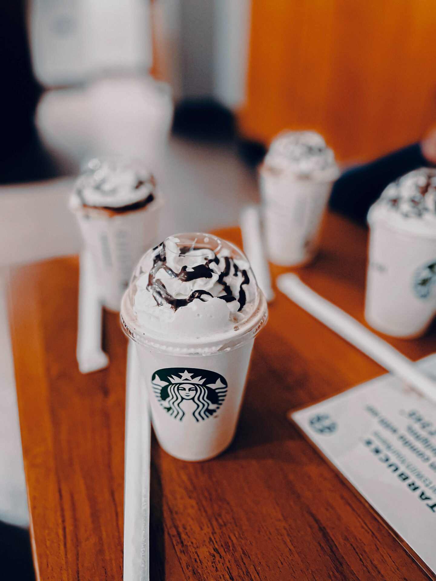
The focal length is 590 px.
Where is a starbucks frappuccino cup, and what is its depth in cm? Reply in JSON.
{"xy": [194, 340], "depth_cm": 37.3}
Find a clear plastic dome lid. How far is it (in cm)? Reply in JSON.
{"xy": [193, 297], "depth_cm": 37.6}
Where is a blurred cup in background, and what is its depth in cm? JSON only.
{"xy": [116, 220], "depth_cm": 53.6}
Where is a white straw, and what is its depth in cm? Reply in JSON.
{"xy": [89, 320], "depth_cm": 57.6}
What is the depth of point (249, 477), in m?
0.431
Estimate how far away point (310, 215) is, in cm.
66.1
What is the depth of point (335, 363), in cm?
53.6
